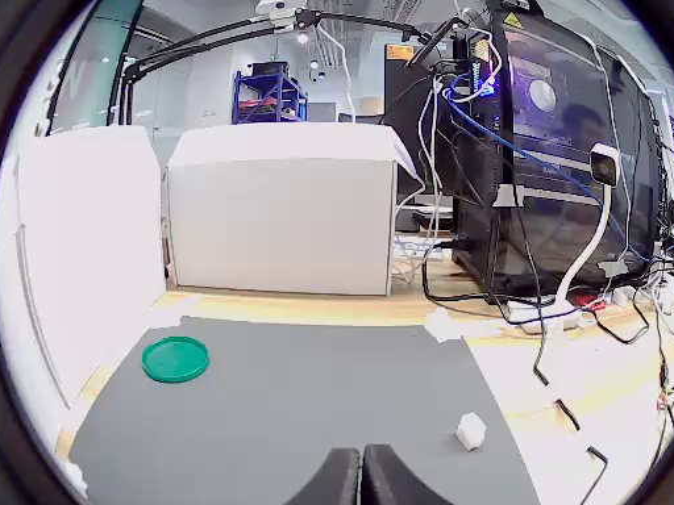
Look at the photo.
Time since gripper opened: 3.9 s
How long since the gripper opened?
3.9 s

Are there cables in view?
Yes, several cables.

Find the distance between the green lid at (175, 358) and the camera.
348 mm

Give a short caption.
Robot workspace with a gray mat

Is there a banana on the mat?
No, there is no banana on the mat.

